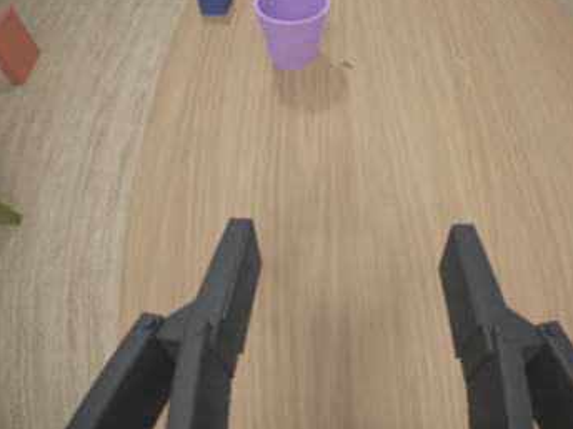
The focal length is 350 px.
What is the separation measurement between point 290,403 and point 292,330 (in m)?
0.070

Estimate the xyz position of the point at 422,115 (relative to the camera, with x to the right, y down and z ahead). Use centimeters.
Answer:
(15.9, -11.7, 38.4)

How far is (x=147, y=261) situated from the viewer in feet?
1.135

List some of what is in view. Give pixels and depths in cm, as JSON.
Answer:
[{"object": "cup", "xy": [292, 37], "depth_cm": 35.3}]

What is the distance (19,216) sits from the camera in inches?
44.66

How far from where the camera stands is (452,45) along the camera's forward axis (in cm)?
42.3

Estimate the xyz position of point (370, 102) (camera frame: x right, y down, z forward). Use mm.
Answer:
(97, -133, 394)

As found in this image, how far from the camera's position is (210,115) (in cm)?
40.0

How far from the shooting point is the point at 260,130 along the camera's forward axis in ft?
1.275

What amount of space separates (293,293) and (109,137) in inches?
47.61

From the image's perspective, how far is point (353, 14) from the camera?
0.451m

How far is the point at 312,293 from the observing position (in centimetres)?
32.6

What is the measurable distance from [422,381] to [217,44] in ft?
1.551

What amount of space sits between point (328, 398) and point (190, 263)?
0.182 metres

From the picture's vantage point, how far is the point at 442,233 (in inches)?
13.19
